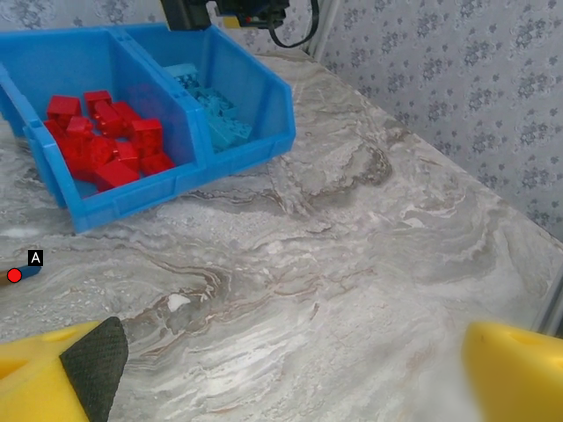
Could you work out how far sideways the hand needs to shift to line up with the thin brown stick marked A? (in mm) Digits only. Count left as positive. 253
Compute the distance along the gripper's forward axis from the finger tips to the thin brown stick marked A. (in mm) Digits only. 186
